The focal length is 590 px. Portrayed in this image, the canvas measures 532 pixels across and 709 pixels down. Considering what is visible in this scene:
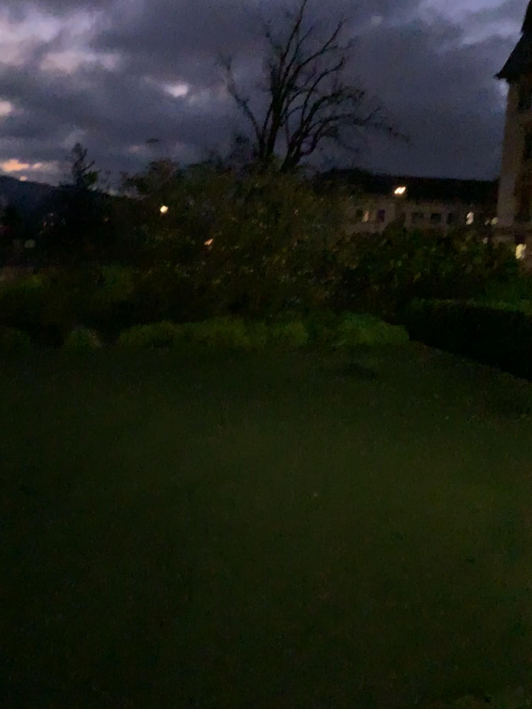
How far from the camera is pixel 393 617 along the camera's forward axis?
2.38 meters

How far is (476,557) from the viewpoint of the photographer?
2.86m

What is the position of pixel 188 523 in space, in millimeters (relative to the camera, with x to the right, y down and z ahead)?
(-402, 930, 3107)

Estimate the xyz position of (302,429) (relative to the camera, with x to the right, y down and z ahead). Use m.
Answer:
(0.30, 0.66, 4.70)

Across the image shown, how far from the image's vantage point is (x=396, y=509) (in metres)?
3.34

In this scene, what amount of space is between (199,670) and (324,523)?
1.21 metres

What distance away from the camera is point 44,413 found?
4691mm

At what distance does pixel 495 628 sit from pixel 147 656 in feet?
4.47

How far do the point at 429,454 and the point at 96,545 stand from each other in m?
2.45

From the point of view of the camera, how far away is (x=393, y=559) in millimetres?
2803

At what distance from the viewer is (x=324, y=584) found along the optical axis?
2.59 m

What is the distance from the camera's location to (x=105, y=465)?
379 cm

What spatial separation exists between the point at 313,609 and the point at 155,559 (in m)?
0.79

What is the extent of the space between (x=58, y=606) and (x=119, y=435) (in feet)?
6.52

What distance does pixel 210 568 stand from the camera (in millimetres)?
2695

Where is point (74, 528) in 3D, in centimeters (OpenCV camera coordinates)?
(-97, 93, 301)

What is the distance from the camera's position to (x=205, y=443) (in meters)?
4.26
